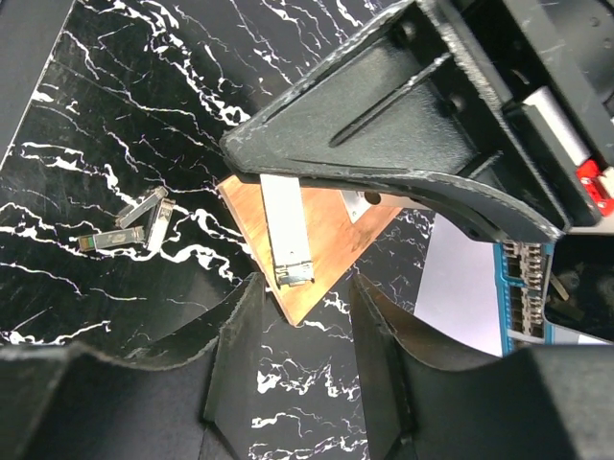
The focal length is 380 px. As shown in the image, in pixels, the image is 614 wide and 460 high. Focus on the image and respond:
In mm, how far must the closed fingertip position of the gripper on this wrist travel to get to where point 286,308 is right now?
371

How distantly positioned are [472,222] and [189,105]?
0.34m

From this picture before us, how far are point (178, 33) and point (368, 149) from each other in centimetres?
35.1

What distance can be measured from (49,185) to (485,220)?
1.123 ft

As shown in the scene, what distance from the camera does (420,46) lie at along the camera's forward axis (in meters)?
0.13

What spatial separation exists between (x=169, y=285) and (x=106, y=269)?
0.215 feet

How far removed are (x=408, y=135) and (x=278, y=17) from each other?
42.8cm

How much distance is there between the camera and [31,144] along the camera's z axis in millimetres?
309

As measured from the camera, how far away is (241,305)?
10.7 cm

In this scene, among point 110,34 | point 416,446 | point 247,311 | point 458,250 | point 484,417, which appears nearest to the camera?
point 484,417

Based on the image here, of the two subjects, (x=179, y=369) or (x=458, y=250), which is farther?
(x=458, y=250)

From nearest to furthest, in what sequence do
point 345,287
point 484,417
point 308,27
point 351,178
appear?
point 484,417
point 351,178
point 308,27
point 345,287

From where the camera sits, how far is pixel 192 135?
1.343 feet

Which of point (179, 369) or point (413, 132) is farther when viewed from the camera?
point (413, 132)

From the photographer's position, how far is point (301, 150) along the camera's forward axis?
13.1 cm

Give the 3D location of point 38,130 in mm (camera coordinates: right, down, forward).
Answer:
(-228, -87, 312)

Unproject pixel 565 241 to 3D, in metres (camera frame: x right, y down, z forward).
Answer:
(0.114, 0.003, 0.166)

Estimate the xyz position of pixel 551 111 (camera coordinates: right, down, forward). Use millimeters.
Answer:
(78, -40, 121)

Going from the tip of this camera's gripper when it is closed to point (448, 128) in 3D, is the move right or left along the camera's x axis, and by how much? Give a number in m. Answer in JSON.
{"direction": "right", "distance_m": 0.053}

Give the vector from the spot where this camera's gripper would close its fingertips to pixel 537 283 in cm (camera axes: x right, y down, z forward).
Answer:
(17.4, 1.8, 13.3)

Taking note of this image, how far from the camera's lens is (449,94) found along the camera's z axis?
0.439 ft

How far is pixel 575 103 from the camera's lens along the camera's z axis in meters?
0.12

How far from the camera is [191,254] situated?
0.42 metres

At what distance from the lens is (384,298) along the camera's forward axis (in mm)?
113

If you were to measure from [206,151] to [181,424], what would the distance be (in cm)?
39.7

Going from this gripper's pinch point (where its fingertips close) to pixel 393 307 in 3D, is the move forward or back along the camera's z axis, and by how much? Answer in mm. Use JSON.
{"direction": "back", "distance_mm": 44}
